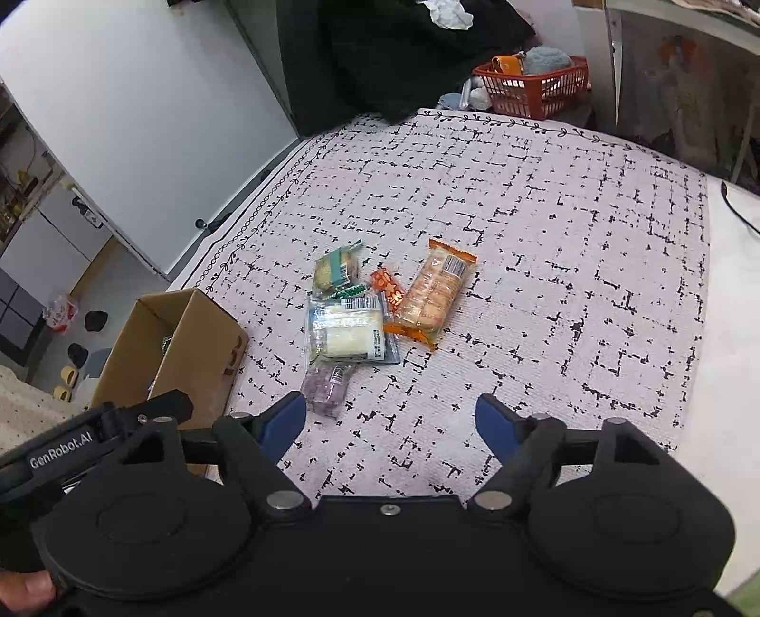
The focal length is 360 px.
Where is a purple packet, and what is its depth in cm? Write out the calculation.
Position in the image: (328, 385)
Opposite edges: (315, 413), (334, 364)
Apparent span = sqrt((334 - 315)^2 + (413 - 364)^2) = 53 px
Actual span: about 4.8 cm
Distance = focal length * actual span / apparent span = 360 * 4.8 / 53 = 32.6 cm
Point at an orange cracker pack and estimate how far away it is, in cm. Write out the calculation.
Position in the image: (435, 289)
Opposite edges: (413, 282), (454, 302)
Apparent span = sqrt((454 - 413)^2 + (302 - 282)^2) = 46 px
Actual span: about 4.1 cm
Distance = focal length * actual span / apparent span = 360 * 4.1 / 46 = 32.1 cm
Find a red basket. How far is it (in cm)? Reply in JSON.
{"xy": [531, 85], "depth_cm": 40.8}
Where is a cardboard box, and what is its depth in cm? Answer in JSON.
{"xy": [199, 342], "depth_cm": 32.7}
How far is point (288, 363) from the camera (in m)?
0.36
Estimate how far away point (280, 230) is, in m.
0.49
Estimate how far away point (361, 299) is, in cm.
32.1
